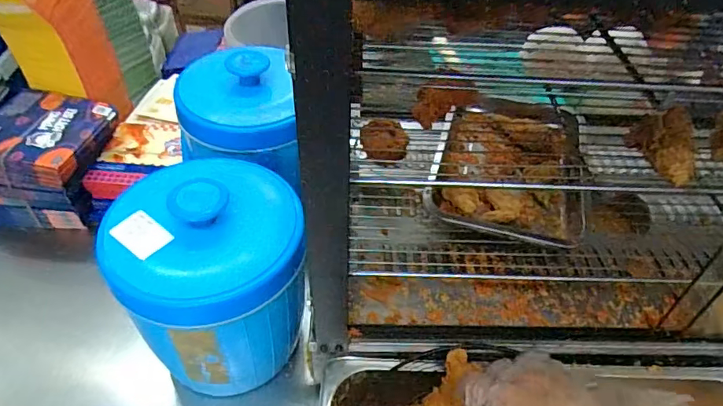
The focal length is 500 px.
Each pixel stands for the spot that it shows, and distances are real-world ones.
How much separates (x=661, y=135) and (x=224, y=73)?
560mm

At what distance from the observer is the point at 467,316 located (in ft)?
2.000

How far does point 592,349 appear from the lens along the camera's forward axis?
23.34 inches

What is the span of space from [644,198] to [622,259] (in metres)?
0.149

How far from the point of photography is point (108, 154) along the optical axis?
2.791ft

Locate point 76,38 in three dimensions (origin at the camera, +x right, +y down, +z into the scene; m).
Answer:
(-0.460, -0.266, 0.812)

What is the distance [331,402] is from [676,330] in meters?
0.413

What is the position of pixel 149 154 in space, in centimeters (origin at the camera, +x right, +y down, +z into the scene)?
(-36.6, -8.4, 86.5)

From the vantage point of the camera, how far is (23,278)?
0.821 metres

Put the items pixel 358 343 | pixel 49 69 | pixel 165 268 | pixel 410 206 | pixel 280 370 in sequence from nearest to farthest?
pixel 165 268 < pixel 358 343 < pixel 280 370 < pixel 410 206 < pixel 49 69

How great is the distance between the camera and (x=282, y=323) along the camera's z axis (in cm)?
58.6

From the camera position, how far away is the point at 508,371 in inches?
16.59

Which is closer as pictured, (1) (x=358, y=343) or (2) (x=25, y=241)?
(1) (x=358, y=343)

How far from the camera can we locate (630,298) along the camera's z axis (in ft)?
2.056

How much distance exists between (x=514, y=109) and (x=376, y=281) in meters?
0.416

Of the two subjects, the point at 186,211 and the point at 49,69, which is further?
the point at 49,69

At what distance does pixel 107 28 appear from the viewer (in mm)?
879

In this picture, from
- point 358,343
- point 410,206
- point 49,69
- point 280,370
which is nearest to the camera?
point 358,343

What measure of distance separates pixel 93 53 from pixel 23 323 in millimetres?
457

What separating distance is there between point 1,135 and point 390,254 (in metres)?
0.613

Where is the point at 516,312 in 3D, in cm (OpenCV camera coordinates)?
(19.4, 13.6, 61.5)

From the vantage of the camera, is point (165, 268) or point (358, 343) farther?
point (358, 343)

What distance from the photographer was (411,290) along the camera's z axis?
2.063 feet
